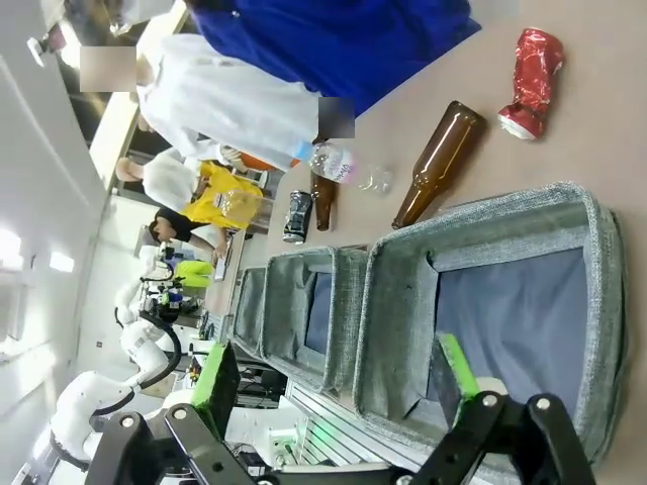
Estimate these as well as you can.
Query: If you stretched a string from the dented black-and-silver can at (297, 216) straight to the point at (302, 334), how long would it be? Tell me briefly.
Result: Roughly 12.0 inches in a straight line.
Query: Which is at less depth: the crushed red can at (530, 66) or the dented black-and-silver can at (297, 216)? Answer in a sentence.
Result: That's the crushed red can.
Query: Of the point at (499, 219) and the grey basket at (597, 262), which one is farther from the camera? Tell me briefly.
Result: The point at (499, 219), by depth.
